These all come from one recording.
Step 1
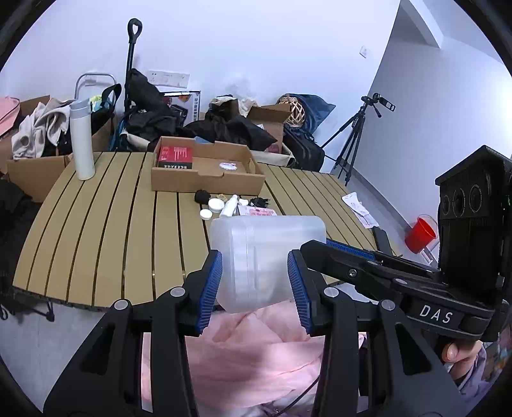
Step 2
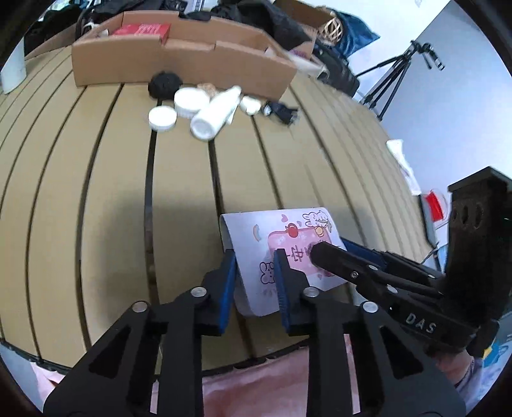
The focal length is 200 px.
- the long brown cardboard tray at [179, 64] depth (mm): 185
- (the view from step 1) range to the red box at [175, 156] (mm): 551
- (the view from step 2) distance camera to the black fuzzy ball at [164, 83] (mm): 173
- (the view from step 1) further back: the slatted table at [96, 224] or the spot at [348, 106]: spot at [348, 106]
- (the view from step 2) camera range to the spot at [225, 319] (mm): 71
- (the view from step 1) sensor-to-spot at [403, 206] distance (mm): 1923
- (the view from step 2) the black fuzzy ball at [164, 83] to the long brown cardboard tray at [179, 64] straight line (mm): 41
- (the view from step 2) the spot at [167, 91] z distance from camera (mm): 178
